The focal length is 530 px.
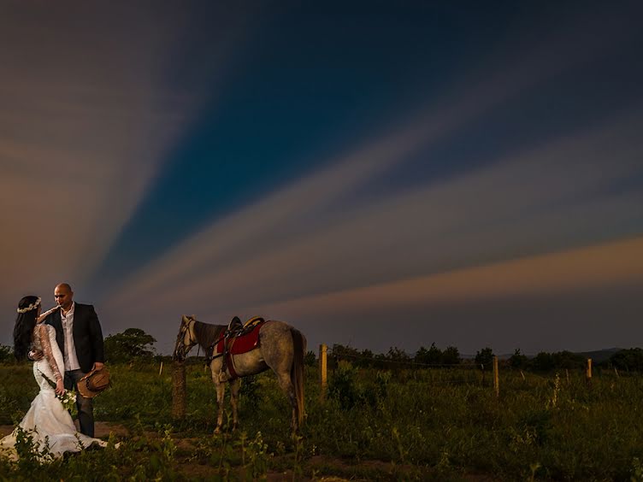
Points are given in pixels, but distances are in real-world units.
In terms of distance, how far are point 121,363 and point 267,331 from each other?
866 inches

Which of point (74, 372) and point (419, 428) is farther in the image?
point (419, 428)

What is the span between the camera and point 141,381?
20001mm

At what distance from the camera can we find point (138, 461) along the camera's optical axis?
6.52 m

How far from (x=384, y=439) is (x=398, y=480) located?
2.21 meters

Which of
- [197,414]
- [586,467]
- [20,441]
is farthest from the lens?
[197,414]

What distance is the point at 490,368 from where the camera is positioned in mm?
33326

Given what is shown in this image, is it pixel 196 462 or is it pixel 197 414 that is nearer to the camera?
pixel 196 462

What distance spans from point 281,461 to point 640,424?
6.86 m

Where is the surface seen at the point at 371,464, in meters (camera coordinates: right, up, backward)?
(0.69, -3.08, -7.27)

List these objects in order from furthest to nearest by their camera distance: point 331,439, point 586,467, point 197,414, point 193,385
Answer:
point 193,385
point 197,414
point 331,439
point 586,467

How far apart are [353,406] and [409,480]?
6810 millimetres

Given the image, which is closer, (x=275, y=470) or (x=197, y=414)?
(x=275, y=470)

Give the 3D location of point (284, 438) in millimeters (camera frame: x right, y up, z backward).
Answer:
(-625, -3339, -8931)

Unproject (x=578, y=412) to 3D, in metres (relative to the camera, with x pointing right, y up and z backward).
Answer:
(5.46, -3.65, -11.17)

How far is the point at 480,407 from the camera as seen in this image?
39.9 feet

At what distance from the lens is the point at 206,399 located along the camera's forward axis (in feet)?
49.0

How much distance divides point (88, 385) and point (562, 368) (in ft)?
122

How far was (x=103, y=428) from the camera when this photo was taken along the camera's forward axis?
36.7 ft

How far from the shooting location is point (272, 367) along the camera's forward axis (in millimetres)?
9765

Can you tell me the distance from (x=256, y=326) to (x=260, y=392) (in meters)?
4.25

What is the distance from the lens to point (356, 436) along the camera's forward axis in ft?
28.8

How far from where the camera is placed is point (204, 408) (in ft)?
44.0
